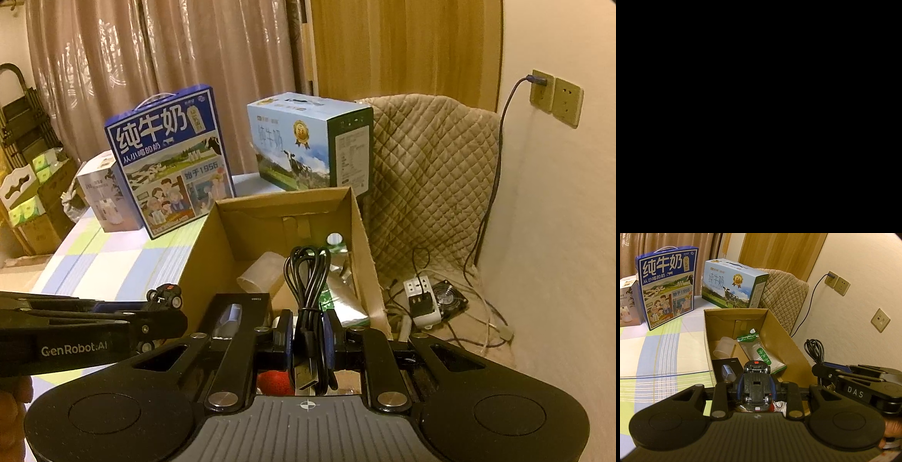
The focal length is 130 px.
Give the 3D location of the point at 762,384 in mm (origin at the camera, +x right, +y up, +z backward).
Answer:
(6, -42, -137)

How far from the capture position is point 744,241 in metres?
0.488

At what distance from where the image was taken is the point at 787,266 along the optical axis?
26.33 inches

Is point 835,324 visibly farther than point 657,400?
Yes

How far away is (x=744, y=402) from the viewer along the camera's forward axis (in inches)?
4.97

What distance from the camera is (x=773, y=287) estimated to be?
2.265ft

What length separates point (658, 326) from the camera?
401mm

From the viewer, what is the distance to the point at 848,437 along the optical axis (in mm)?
35

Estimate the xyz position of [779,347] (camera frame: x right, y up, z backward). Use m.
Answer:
(0.067, -0.010, -0.396)

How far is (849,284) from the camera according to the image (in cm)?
53.1

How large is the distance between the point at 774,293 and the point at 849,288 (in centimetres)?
43.6

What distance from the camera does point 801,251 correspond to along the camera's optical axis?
612 millimetres

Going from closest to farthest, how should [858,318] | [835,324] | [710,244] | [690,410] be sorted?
[690,410]
[858,318]
[835,324]
[710,244]

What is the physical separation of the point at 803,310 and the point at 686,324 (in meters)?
0.757

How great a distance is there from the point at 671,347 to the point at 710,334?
141 millimetres

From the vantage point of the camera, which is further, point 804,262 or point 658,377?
point 804,262

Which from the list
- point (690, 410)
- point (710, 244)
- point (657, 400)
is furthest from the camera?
point (710, 244)

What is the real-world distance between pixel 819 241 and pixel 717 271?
0.665m

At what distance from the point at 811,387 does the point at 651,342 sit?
1.596 ft

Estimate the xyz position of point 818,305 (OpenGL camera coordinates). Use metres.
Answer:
(0.391, 0.250, -0.754)

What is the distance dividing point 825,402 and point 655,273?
48.5 centimetres

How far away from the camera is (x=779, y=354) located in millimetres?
399

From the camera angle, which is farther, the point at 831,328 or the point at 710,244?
the point at 710,244
